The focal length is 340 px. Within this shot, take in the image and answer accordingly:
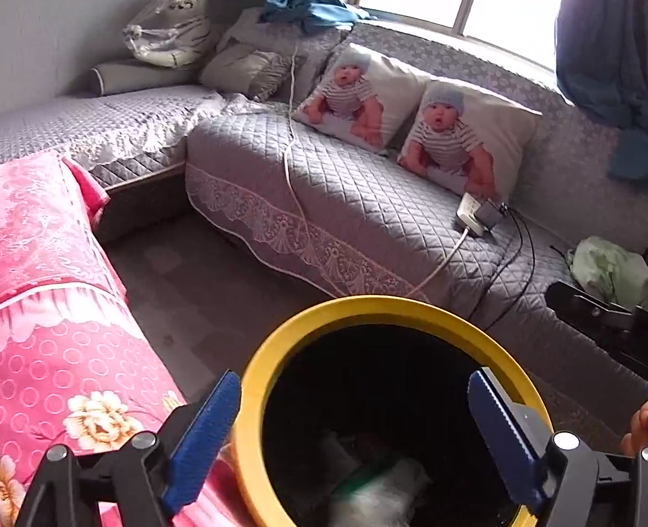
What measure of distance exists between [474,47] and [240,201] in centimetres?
125.3

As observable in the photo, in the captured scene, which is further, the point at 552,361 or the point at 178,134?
the point at 178,134

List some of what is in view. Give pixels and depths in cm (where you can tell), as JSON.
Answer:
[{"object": "grey quilted sofa", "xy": [357, 209], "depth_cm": 70.8}, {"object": "green cloth", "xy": [611, 270], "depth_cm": 60.9}, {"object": "pink floral cloth", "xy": [11, 319]}]

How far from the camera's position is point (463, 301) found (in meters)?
0.611

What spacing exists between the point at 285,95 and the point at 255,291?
34.63 inches

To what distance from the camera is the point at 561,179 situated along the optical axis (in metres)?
0.902

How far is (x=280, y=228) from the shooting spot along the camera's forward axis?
2.762 ft

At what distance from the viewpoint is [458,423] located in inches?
12.04

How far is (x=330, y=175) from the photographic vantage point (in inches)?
31.24

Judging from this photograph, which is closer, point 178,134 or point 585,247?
point 585,247

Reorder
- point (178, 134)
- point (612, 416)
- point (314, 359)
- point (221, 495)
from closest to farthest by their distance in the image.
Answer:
point (221, 495), point (314, 359), point (612, 416), point (178, 134)

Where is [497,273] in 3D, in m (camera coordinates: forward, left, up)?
(0.622, -0.351, -0.018)

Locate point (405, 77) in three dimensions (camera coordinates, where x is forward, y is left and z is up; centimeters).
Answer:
(102.9, -26.8, 65.7)

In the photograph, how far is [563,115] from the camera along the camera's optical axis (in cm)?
88.1

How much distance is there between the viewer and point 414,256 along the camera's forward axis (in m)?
0.645

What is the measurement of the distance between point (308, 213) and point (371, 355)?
50.6 cm

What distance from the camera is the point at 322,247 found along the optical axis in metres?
0.779

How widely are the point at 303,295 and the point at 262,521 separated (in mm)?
893
